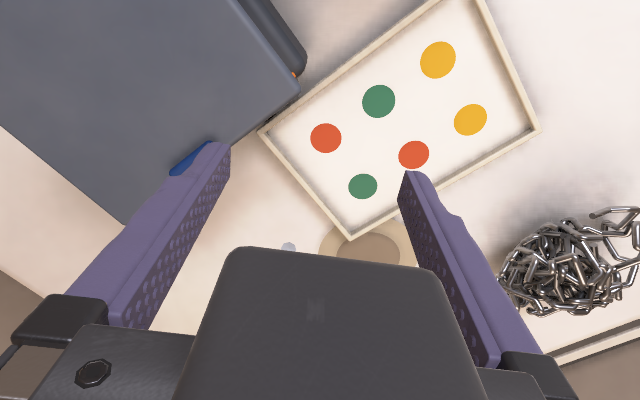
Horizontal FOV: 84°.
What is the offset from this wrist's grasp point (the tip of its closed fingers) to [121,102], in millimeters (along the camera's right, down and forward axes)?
(-105, -40, 22)

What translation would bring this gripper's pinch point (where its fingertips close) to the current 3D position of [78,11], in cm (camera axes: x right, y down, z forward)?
(-11.3, -7.7, 0.0)

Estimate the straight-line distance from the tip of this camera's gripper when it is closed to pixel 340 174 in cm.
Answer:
16.7

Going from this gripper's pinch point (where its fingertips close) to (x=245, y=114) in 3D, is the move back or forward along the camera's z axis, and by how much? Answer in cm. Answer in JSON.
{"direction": "forward", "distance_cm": 2.5}

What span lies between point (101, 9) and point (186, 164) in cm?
8.3

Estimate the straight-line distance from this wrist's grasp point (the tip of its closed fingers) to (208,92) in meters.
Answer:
0.07

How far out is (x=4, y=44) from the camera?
6.93 inches

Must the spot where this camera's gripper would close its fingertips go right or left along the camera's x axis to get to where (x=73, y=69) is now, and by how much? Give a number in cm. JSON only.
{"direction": "left", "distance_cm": 12.5}

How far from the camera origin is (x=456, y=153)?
321 millimetres

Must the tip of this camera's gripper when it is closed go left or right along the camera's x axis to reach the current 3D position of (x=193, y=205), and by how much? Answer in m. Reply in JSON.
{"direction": "left", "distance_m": 0.040}

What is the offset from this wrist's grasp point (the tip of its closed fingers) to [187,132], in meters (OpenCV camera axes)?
(-0.073, -0.025, 0.030)

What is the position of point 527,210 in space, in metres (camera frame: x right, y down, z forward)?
(0.210, 0.011, 0.359)

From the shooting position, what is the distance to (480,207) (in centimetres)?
35.8

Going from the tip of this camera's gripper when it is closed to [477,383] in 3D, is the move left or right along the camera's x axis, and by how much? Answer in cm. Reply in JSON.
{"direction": "right", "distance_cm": 1.8}

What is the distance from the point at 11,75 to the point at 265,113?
132mm

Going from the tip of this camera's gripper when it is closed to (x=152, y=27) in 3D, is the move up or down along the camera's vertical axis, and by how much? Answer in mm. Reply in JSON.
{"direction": "up", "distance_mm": 71}

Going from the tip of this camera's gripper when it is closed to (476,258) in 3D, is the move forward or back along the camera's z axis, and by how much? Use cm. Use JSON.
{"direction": "back", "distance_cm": 5.7}

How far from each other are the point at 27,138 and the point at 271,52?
149 millimetres

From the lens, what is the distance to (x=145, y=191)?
218 millimetres

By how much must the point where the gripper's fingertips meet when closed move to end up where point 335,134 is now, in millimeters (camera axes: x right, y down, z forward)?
(15, -45, 145)
